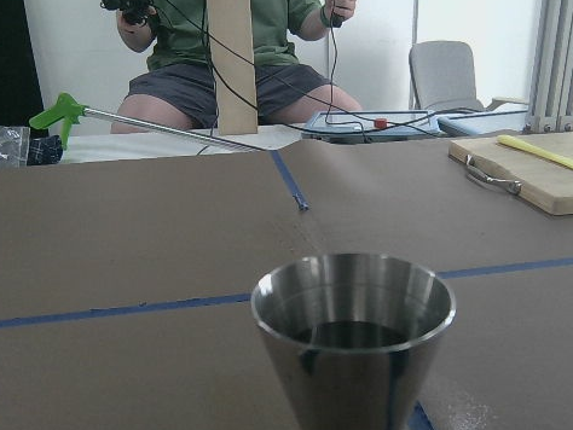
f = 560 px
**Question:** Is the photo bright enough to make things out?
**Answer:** Yes, it's evenly lit.

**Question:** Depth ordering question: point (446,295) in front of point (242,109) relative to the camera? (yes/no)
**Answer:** yes

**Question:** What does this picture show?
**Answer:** A metal cup stands on a brown surface marked with blue tape, with a green-handled grabber tool, a wooden board and a seated person in shorts beyond it.

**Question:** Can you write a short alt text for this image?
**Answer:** Metal cup on a taped brown tabletop with a person seated behind it.

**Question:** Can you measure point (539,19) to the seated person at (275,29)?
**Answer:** 108.9 centimetres

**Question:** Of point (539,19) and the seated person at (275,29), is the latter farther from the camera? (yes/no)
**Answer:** yes

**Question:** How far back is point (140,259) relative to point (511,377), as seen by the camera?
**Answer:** 16.0 centimetres

